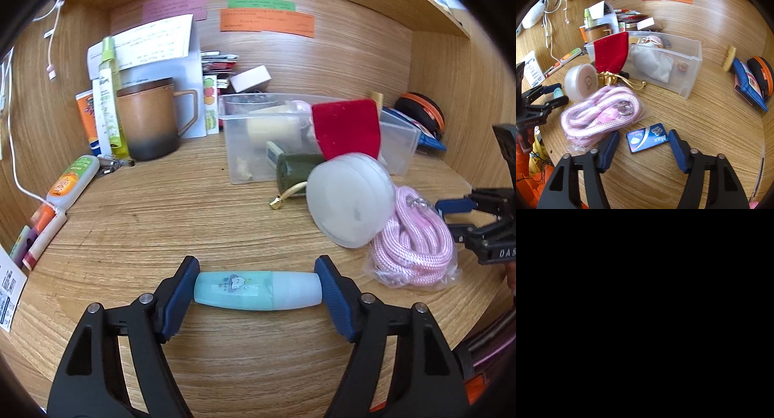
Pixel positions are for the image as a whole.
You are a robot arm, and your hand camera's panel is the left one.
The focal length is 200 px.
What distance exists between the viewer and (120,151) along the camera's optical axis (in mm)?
263

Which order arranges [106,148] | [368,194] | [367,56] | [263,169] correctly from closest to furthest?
[368,194] → [263,169] → [106,148] → [367,56]

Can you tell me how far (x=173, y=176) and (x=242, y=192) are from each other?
0.303 feet

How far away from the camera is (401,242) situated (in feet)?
0.40

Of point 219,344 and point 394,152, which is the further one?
point 394,152

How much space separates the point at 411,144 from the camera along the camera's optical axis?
198mm

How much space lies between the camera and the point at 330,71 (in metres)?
0.37

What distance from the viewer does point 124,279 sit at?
112 millimetres

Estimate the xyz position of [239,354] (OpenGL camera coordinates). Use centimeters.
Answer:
(-1.0, -7.7, -8.3)

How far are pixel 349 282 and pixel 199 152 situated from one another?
10.01 inches

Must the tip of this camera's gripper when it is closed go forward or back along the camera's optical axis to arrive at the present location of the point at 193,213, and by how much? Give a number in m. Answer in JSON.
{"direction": "forward", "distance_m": 0.038}

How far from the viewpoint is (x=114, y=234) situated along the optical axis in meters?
0.14

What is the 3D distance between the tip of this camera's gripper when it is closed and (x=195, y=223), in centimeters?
6.3

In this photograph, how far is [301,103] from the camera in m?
0.27

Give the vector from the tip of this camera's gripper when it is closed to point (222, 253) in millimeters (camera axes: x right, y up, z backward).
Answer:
(-24, 2, -7)

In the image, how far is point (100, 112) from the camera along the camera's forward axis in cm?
23.5

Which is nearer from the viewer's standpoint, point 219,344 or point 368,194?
point 219,344

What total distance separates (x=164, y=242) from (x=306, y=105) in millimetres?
273

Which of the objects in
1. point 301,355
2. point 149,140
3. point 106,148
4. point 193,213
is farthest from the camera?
point 106,148

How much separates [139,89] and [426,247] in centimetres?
34.0

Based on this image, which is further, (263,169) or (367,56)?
(367,56)

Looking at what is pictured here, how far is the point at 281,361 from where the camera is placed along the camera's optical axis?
0.08m

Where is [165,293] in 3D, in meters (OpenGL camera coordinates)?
(-0.041, -0.038, -0.076)

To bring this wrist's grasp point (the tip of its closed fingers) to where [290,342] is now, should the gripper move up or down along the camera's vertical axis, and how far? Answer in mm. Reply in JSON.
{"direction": "down", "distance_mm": 38}

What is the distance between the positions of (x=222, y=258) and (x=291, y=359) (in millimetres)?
81

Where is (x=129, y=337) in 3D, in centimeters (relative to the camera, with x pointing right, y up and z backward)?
(-4.5, -4.6, -4.7)

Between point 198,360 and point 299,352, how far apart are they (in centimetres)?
5.4
